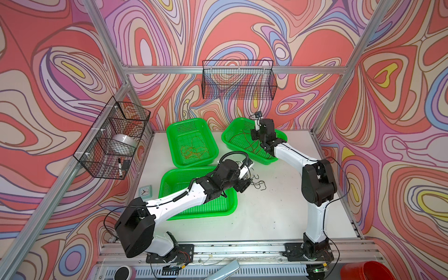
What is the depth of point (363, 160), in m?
0.832
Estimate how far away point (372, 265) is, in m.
0.601
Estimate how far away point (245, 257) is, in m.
0.738
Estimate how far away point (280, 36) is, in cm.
84.4
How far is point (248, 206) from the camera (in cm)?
88.9
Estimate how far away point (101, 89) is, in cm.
78.0
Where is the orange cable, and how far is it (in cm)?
(197, 148), 111.7 cm
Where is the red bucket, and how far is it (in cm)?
(362, 270), 58.7 cm
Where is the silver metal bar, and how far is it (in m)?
(228, 269), 0.663 m
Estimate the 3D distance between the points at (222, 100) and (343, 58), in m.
0.697
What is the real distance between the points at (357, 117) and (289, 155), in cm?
53.0
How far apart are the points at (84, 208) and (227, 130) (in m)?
0.810
